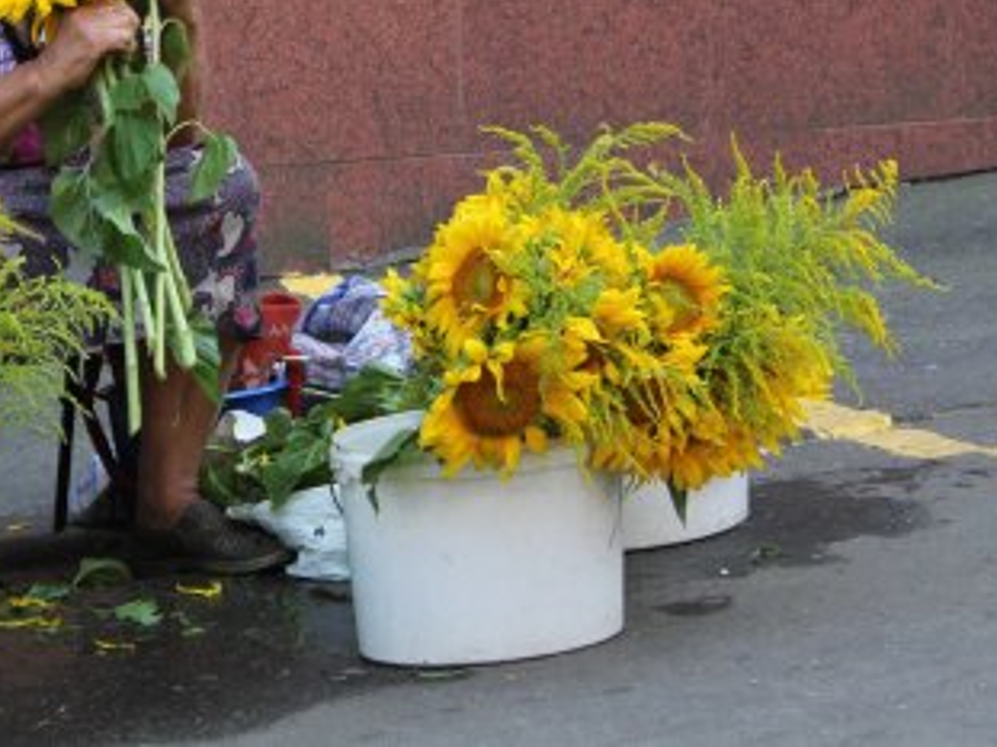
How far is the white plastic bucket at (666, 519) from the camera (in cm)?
526.6
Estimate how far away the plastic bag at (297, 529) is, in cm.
532.8
